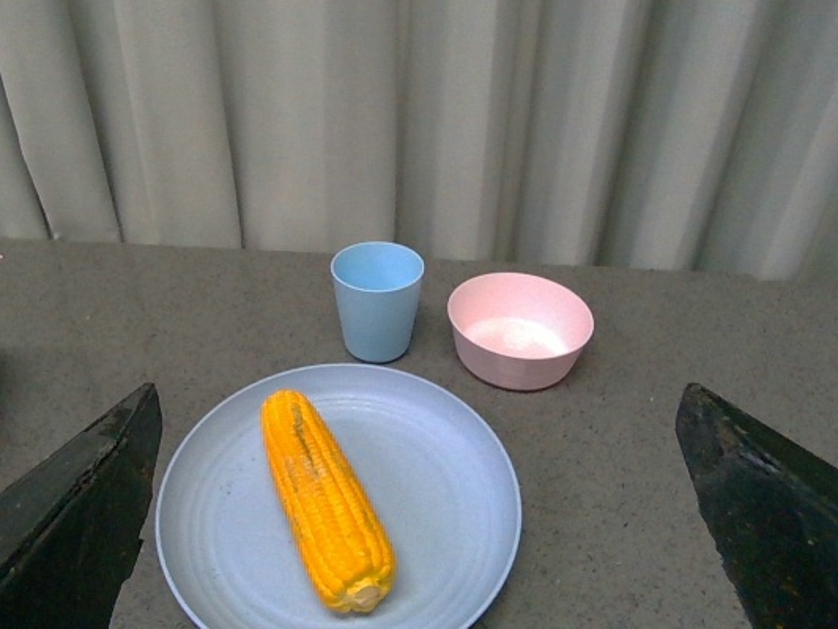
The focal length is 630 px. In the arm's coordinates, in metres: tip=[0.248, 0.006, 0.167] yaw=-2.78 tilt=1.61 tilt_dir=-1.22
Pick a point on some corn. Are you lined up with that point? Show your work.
Corn: pixel (325, 502)
Spot straight below the gripper: below the image
Offset right in the image ≈ -0.031 m
Offset up in the image ≈ 0.172 m
Image right, in the arm's axes = (cos(yaw), sin(yaw)) = (cos(-2.78), sin(-2.78)) = (-0.935, -0.354)
Image up, in the arm's axes = (-sin(yaw), cos(yaw)) = (0.354, -0.935)
Move = offset right × image right + offset up × image up = -0.031 × (-0.935, -0.354) + 0.172 × (0.354, -0.935) = (0.090, -0.150) m
Goal = tip + move = (0.248, 0.006) + (0.090, -0.150) = (0.338, -0.144) m
Length of the move = √(0.090² + (-0.150)²) = 0.175 m
Lined up (within 0.02 m)? 0.175 ≥ 0.02, so no
